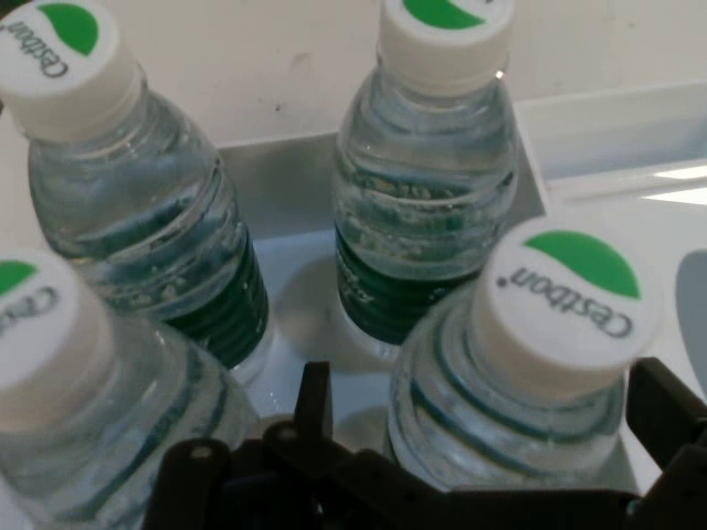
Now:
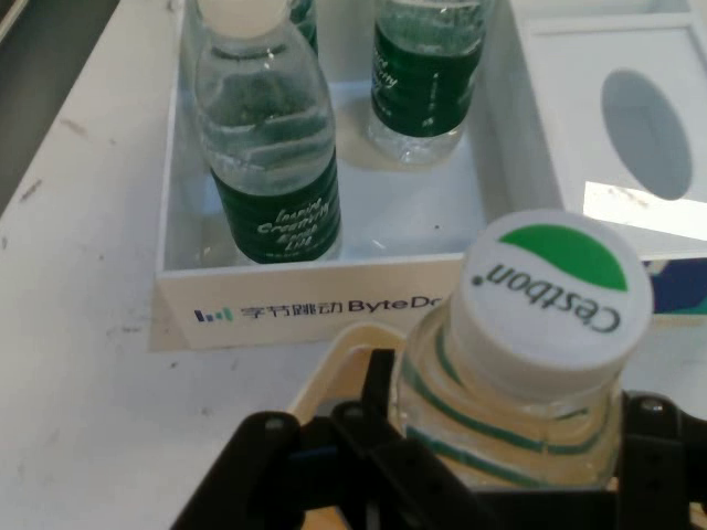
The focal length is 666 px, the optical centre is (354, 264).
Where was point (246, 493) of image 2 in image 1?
on the gripper
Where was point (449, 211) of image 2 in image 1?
hidden
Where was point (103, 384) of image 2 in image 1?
out of view
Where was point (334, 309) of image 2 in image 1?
out of view
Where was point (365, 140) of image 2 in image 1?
[334, 323]
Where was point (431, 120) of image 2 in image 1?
hidden
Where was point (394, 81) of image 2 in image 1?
[370, 297]
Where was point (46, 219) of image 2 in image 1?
out of view
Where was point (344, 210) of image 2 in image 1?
hidden
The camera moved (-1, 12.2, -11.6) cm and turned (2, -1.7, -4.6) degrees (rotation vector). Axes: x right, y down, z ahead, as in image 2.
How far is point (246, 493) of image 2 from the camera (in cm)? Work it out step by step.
In image 1: it moves with the camera, so can't triangulate
Depth: about 10.9 cm
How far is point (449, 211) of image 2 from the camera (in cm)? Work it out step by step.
In image 1: hidden, so can't triangulate
Depth: about 41.1 cm
